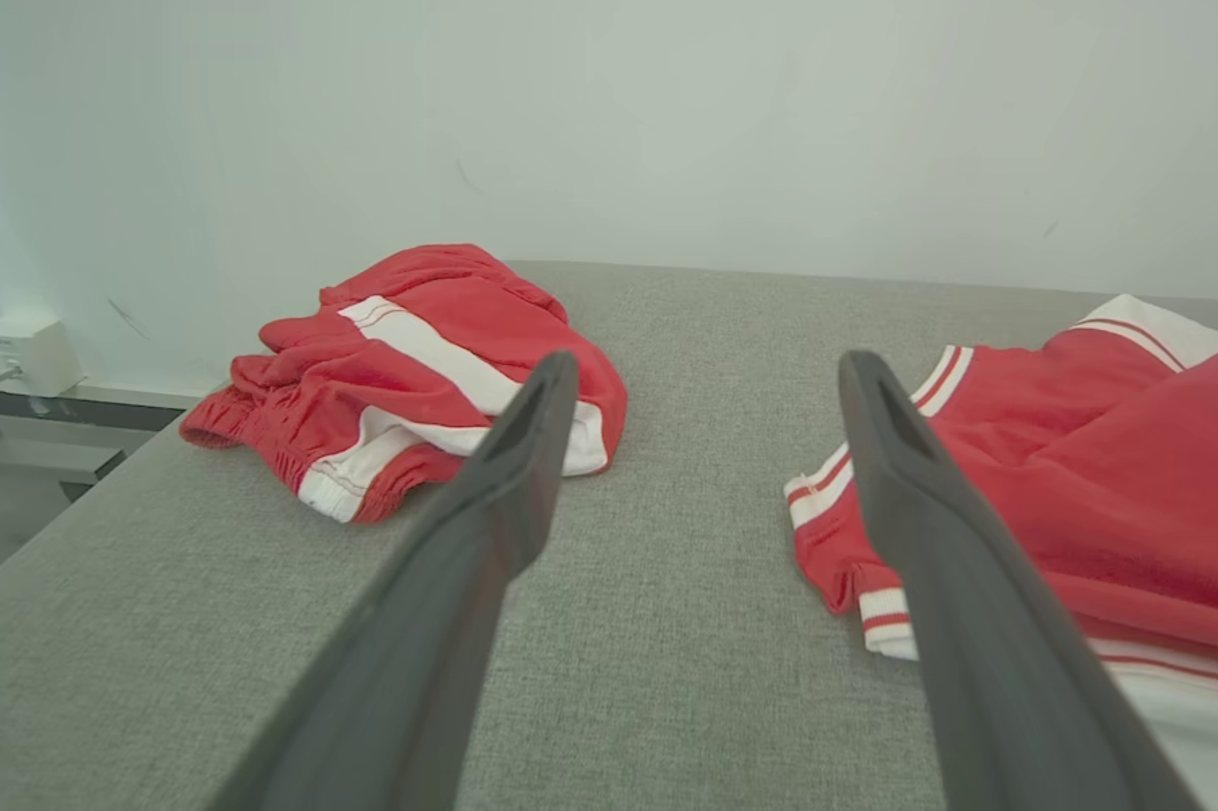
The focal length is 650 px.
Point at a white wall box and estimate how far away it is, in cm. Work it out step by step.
Pixel: (26, 350)
Endpoints: (11, 312), (49, 397)
Apparent size = √((49 − 11)² + (397 − 312)²) = 93 px
Real size ≈ 11.2 cm
Distance = focal length × real size ÷ apparent size = 650 × 11.2 ÷ 93 = 78.3 cm
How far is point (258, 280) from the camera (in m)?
0.718
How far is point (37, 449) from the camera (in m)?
0.675
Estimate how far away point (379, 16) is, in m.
0.588
